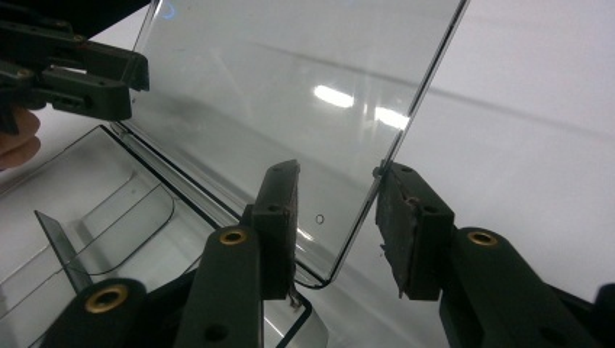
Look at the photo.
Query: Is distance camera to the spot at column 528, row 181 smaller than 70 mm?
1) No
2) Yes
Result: 1
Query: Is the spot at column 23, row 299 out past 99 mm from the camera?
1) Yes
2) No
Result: 1
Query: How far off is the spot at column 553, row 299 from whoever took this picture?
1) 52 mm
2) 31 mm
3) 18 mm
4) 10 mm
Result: 1
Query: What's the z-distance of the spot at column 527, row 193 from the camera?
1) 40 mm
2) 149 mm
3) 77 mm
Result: 2
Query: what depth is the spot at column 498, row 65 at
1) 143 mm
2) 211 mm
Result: 2
